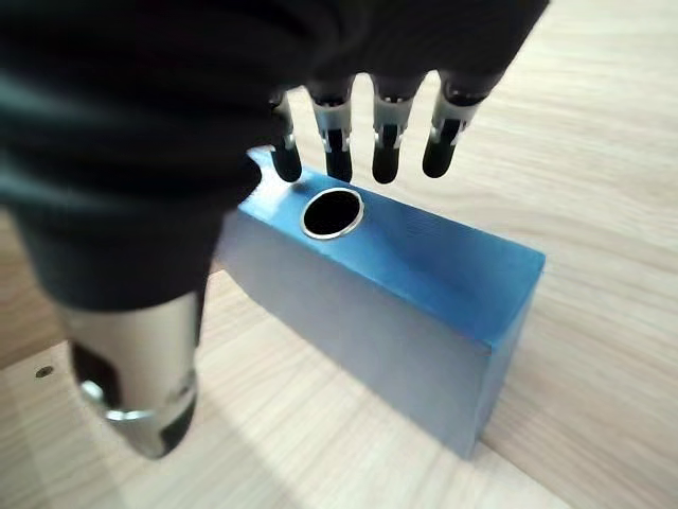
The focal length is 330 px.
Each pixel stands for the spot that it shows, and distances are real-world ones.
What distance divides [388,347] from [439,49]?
16.4 cm

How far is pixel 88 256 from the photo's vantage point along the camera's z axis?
6.2cm

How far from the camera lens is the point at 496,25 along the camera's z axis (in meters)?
0.07

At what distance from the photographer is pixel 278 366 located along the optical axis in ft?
1.21

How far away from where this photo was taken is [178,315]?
8.3cm

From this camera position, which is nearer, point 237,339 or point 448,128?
point 448,128

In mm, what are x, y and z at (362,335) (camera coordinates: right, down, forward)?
(27, 43, 223)

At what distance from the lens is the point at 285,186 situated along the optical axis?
0.21m

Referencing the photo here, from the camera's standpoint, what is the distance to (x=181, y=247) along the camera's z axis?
70 millimetres

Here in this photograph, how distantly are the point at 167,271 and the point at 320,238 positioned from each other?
0.11 m

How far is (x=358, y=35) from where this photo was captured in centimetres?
6.3

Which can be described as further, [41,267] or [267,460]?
[267,460]

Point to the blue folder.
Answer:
(393, 309)

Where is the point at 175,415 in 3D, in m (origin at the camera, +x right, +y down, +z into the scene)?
(-0.044, 0.043, 0.101)

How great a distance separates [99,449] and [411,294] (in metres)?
0.34

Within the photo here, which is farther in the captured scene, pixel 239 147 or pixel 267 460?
pixel 267 460

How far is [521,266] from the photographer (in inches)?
5.79

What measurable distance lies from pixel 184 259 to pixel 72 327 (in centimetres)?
3.2
